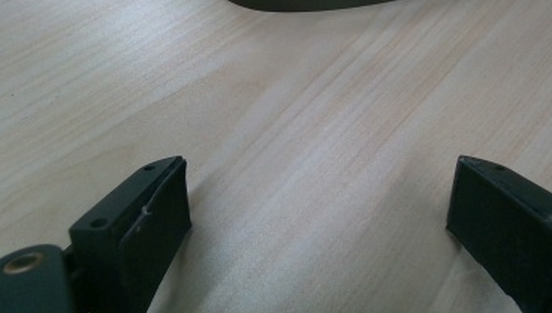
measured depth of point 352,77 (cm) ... 14
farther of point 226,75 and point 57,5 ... point 57,5
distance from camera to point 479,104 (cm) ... 12
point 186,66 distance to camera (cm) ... 14
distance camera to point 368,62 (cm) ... 14
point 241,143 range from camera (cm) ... 12
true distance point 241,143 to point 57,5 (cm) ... 13
